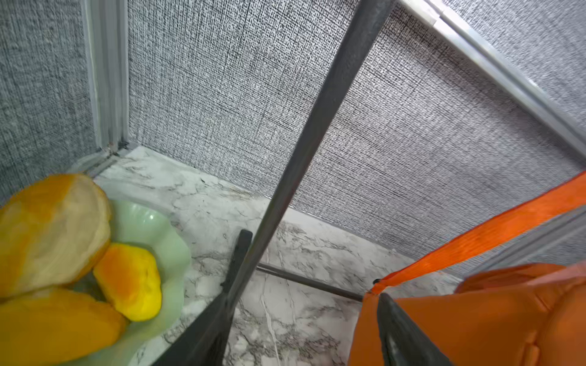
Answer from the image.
The approach depth from the fingertips to the pale green plate at [141, 227] is about 179 millimeters.
With respect to the fingers, the pale green plate at [141, 227] is located on the left.
